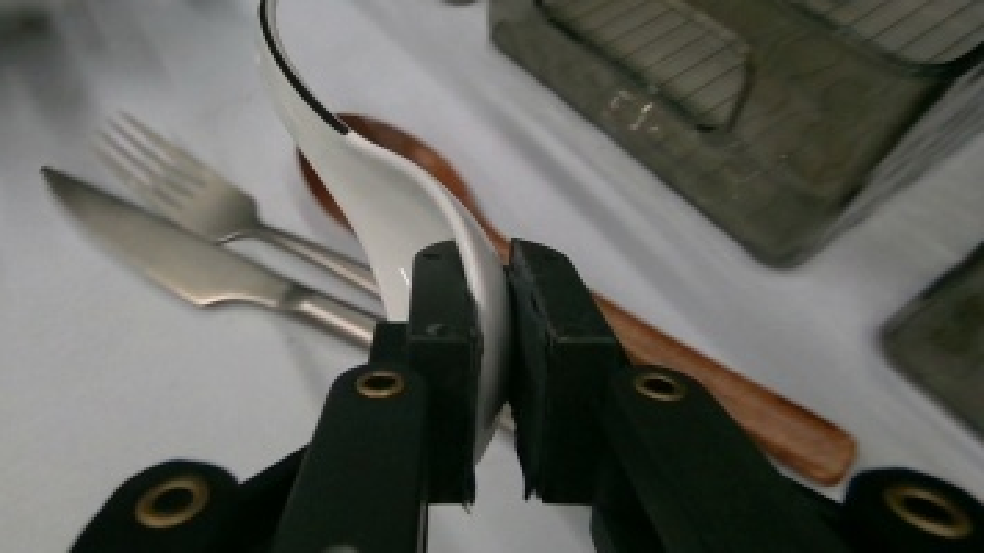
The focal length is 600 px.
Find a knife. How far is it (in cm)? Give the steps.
Position in the image: (203, 272)
Endpoints: (186, 300), (211, 245)
Apparent size = √((211 - 186)² + (300 - 245)²) = 60 px
Actual size ≈ 2.0 cm
Distance = focal length × actual size / apparent size = 600 × 2.0 / 60 = 20.0 cm
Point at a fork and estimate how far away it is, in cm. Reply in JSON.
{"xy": [175, 181], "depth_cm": 22.8}
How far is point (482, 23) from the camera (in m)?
0.262
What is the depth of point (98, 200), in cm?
22.0
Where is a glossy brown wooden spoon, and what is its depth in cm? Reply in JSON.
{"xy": [797, 438], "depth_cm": 14.7}
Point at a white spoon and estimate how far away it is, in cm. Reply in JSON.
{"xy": [407, 214], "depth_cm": 10.8}
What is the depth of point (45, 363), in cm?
19.1
